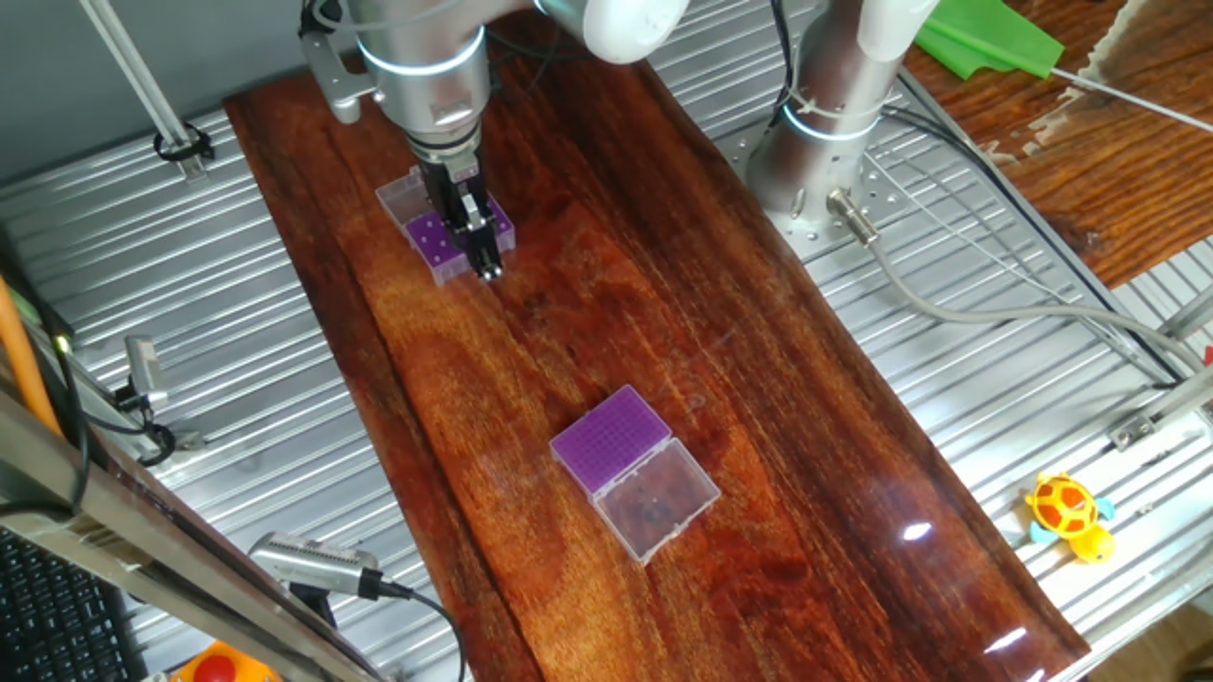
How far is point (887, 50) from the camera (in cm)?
95.6
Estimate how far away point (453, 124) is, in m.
0.737
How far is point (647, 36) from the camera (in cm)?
64.5
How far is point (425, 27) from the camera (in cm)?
64.0
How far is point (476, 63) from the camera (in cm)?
71.7
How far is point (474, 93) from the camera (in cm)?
72.9
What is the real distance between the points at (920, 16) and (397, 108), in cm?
56.9
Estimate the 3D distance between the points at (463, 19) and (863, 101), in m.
0.550
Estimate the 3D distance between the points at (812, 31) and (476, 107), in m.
0.455
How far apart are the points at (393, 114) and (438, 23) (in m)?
0.115
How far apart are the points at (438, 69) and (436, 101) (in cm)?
3.1
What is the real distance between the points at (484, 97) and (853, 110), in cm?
49.6
